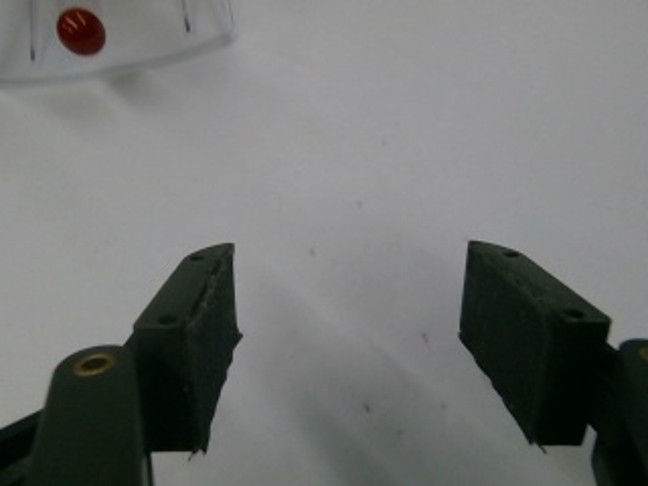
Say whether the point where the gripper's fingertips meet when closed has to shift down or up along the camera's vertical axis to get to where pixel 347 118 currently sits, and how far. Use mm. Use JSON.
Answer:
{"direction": "up", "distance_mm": 62}

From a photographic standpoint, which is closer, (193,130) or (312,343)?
(312,343)

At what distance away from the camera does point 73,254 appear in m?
0.15

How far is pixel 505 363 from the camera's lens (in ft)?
0.28

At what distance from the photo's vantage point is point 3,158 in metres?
0.18

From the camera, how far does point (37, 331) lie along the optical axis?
140mm

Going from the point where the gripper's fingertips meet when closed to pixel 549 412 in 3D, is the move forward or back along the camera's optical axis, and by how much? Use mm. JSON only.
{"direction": "back", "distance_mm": 39}

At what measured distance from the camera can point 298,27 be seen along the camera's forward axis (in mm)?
223

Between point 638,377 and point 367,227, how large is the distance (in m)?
0.10

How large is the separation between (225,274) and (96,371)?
1.29 inches

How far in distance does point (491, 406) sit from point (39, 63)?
0.24 metres

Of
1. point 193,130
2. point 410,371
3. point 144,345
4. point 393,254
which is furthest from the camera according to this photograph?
point 193,130

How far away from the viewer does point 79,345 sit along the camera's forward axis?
0.452 feet

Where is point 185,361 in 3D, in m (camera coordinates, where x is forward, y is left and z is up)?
(0.067, 0.021, -0.018)

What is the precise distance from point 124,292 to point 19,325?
0.04 meters

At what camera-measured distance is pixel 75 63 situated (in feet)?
0.67

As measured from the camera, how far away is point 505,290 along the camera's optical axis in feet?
0.28

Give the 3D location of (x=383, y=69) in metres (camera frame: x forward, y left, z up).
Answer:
(0.204, -0.027, 0.080)

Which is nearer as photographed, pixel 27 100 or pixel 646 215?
pixel 646 215

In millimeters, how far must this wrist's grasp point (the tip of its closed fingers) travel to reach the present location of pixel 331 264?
39

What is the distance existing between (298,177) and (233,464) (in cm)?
10.2

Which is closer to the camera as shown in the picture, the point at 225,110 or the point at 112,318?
the point at 112,318

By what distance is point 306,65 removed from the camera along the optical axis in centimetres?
20.7

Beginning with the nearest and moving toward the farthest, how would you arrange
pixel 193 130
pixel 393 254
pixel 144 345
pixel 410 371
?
pixel 144 345, pixel 410 371, pixel 393 254, pixel 193 130

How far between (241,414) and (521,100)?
0.553ft

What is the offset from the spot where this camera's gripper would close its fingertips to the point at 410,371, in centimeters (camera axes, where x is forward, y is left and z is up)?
(1.9, -2.0, -3.0)

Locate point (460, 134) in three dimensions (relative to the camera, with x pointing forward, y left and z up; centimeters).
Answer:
(18.2, -5.6, 4.4)
